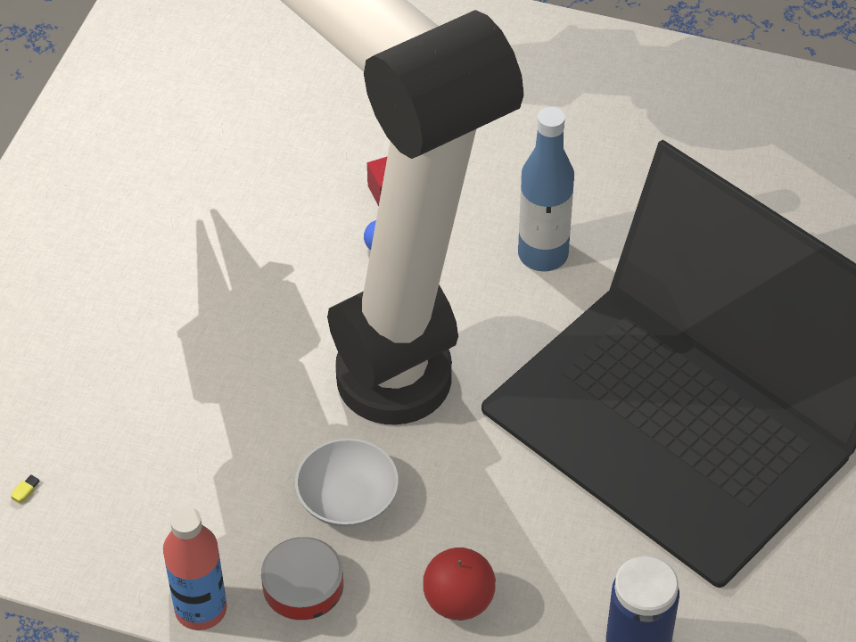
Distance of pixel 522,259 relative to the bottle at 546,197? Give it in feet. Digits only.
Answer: 0.4
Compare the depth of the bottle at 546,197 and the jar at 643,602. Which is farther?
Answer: bottle
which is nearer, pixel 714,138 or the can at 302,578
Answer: can at 302,578
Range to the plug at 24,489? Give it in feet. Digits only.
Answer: 7.5
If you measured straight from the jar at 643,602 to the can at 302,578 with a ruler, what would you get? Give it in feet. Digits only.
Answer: 1.2
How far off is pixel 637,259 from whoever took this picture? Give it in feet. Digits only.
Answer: 7.9
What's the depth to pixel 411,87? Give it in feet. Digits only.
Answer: 6.0
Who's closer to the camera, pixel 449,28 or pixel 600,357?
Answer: pixel 449,28
